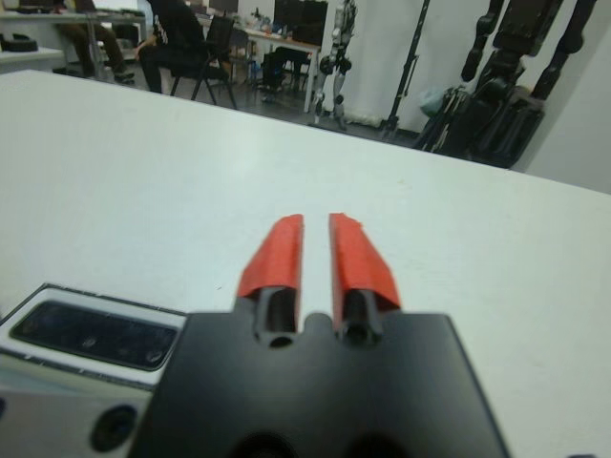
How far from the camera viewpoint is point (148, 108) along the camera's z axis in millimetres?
540

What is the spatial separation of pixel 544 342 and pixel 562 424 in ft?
0.229

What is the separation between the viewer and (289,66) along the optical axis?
10.074 feet

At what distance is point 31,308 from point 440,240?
349mm

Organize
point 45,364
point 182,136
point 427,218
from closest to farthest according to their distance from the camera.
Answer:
point 45,364
point 427,218
point 182,136

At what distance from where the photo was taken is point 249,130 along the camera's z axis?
52.6 centimetres

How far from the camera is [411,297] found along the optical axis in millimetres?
244

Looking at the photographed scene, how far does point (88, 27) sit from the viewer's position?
228.0cm

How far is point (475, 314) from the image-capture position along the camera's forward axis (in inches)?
9.47

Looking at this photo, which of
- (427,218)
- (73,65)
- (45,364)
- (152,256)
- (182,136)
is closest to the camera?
(45,364)

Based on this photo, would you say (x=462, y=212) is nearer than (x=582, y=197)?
Yes

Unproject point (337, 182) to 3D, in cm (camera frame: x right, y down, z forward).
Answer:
(3.2, -9.2, 40.6)

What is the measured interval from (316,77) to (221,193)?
3.041m

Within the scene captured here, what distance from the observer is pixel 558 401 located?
0.613ft

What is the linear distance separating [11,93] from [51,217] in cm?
47.6

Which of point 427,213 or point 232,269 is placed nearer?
point 232,269

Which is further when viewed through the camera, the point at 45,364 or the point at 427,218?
the point at 427,218

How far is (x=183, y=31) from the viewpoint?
1.989 m

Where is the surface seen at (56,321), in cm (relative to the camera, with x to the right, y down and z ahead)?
(-14.2, 4.1, 15.4)

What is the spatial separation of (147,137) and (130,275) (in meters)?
0.302

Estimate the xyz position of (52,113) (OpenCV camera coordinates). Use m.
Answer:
(-0.424, -0.217, 0.448)

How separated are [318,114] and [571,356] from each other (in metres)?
3.011

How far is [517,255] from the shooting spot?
12.93 inches
